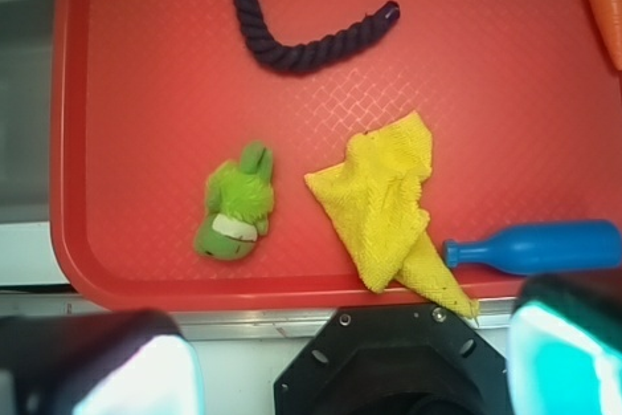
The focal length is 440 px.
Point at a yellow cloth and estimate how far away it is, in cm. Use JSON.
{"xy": [387, 198], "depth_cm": 25.8}
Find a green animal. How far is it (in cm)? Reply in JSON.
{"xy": [236, 206], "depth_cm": 26.4}
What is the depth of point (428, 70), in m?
0.30
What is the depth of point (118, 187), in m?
0.29
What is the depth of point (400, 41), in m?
0.30
